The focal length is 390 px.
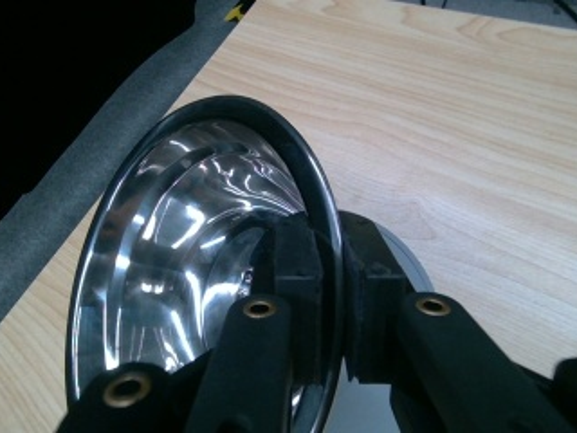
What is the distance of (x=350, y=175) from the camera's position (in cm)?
27.4

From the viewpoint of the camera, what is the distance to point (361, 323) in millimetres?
78

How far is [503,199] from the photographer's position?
24.0 centimetres

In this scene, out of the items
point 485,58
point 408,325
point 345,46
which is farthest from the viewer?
point 345,46

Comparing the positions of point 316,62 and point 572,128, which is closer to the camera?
point 572,128

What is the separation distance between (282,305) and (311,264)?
0.044ft

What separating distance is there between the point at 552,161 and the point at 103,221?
259 millimetres

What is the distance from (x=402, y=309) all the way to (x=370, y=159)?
0.705 feet

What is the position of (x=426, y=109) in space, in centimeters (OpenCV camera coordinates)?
(10.0, -7.7, 28.2)

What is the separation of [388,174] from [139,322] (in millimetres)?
180

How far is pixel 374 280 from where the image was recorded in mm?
76

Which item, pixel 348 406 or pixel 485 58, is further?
pixel 485 58

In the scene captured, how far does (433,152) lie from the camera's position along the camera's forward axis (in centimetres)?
26.6

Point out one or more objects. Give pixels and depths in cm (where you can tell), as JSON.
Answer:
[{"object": "grey plate", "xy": [404, 258]}, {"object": "bowl", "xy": [170, 262], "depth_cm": 17.6}]

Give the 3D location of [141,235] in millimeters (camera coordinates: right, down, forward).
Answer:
(-67, 9, 178)

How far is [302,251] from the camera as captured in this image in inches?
3.41

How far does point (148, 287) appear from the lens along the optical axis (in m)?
0.176

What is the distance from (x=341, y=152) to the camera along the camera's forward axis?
284mm
